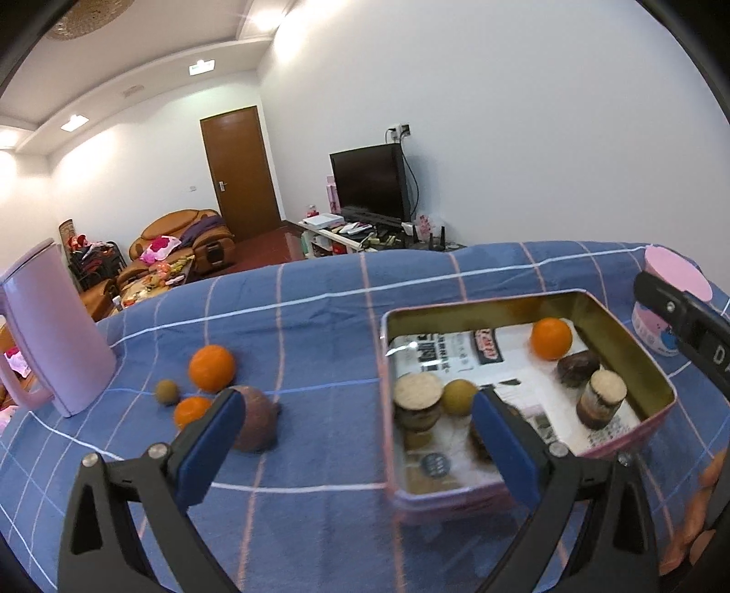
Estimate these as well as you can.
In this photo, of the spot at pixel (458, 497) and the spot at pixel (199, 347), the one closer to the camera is the spot at pixel (458, 497).
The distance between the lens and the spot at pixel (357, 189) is 1.732m.
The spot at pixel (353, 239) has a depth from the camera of 1.624m.
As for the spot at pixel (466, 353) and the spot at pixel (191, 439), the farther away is the spot at pixel (466, 353).
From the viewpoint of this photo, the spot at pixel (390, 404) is 0.146m away.
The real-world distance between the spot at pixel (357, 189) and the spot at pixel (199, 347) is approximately 1.698m.
